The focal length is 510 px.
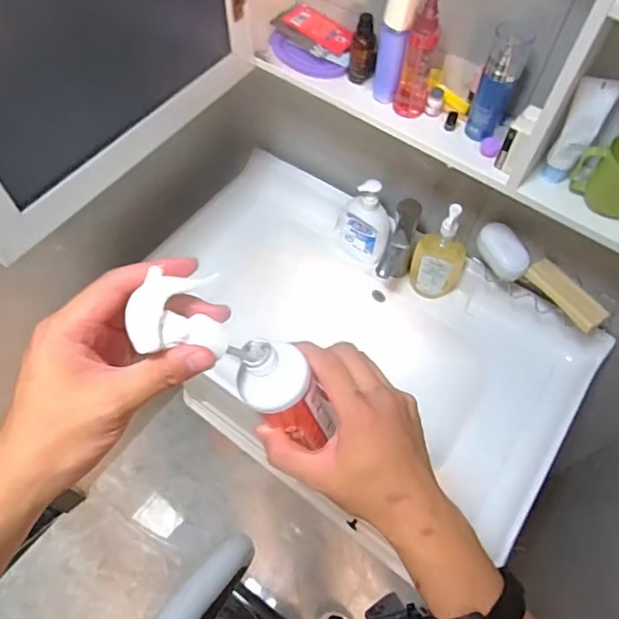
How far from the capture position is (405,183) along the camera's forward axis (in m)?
1.078

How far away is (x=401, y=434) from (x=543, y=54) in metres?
0.589

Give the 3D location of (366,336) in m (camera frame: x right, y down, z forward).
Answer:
(0.123, 0.058, 1.100)

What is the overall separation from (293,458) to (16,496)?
178mm

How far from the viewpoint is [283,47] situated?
2.778ft

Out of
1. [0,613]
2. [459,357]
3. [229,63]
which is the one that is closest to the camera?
[229,63]

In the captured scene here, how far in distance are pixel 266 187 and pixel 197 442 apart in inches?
39.98

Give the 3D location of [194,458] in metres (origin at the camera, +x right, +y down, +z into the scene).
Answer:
(-0.400, 0.517, 1.765)

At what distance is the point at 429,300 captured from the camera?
1089mm

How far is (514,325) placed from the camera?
101.7cm

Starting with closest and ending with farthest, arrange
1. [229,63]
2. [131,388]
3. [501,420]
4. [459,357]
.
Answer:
1. [131,388]
2. [229,63]
3. [501,420]
4. [459,357]

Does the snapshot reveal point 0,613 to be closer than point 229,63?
No

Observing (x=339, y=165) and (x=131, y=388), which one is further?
(x=339, y=165)

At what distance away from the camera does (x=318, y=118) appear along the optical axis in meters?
1.124

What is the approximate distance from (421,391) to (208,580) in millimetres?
630

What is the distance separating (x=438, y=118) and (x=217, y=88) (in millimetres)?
343

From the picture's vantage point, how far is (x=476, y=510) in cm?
82.9

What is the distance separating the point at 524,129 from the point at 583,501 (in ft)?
2.982

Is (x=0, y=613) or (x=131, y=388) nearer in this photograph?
(x=131, y=388)

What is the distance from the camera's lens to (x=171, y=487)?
1734 mm

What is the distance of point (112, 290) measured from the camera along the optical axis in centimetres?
30.3

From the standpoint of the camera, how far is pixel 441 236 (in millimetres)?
936

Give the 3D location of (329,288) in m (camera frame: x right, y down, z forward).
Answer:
(0.045, -0.047, 1.134)
